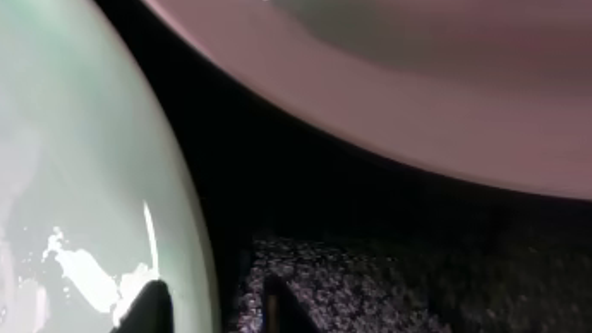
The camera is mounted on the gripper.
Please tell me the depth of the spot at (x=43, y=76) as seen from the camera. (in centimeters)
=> 10.4 cm
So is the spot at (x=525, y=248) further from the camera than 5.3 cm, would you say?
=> Yes
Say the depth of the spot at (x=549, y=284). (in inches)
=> 4.6 in
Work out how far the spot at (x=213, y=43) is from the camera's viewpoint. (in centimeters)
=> 9.1 cm
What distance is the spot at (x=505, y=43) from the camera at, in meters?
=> 0.100 m
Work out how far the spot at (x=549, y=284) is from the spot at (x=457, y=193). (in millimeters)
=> 24 mm
